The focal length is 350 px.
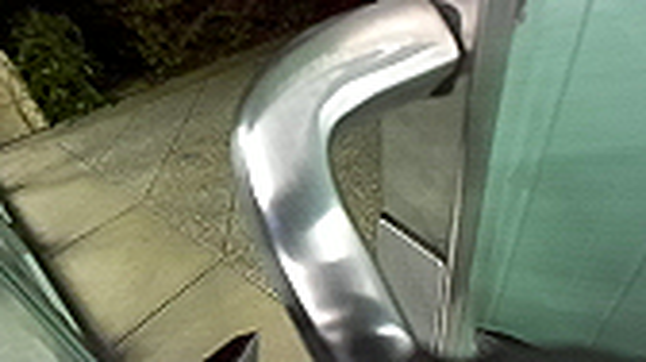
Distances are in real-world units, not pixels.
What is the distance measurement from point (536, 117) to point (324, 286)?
0.500ft

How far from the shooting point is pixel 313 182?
110 millimetres

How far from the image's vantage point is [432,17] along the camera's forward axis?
130 millimetres

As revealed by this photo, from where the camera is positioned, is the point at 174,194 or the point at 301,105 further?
the point at 174,194

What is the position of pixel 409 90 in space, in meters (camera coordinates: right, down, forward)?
(0.033, -0.034, 0.131)

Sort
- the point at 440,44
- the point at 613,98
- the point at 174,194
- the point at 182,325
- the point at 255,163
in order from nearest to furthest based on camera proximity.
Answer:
the point at 255,163 < the point at 440,44 < the point at 613,98 < the point at 182,325 < the point at 174,194

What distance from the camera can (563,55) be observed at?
16.3cm

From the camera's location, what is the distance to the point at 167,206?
61.37 inches

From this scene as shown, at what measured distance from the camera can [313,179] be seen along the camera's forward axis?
110 millimetres

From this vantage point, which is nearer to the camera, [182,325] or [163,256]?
[182,325]

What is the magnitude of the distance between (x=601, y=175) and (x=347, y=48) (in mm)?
163

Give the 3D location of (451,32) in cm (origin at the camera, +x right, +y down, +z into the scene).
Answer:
(5.0, -5.7, 13.5)

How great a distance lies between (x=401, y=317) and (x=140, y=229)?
1.567 m

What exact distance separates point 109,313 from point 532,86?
129.8cm

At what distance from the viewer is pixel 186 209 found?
59.82 inches

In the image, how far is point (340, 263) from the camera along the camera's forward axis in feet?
0.361

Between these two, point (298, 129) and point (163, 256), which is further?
point (163, 256)

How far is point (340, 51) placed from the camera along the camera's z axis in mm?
121

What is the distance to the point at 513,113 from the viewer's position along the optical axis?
18.8cm

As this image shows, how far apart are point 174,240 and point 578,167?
140.9cm

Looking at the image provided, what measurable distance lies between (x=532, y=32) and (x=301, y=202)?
141 millimetres

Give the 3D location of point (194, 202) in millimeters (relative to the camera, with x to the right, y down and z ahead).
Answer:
(-574, 97, 1559)

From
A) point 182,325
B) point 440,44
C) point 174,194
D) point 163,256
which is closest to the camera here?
point 440,44
